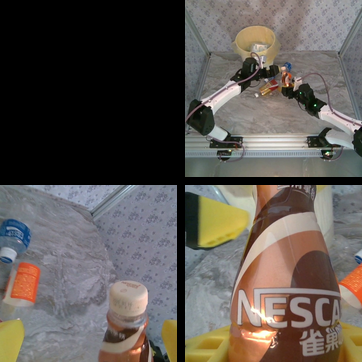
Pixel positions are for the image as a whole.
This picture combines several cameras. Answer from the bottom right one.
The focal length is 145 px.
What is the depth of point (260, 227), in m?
0.063
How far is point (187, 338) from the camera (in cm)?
37.2
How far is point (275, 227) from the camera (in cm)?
6.0
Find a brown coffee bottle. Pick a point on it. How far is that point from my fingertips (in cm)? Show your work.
Where the fingertips would meet: pixel (286, 328), depth ≈ 9.3 cm
Brown coffee bottle: pixel (288, 277), depth ≈ 5.4 cm
Ahead = object depth − fingertip depth = 5.4 − 9.3 = -3.9 cm
Right of the fingertips ≈ 0.0 cm
Down from the fingertips ≈ -3.4 cm
Total distance = √(ahead² + right² + down²) = √((-3.9)² + 0.0² + (-3.4)²) = 5.2 cm
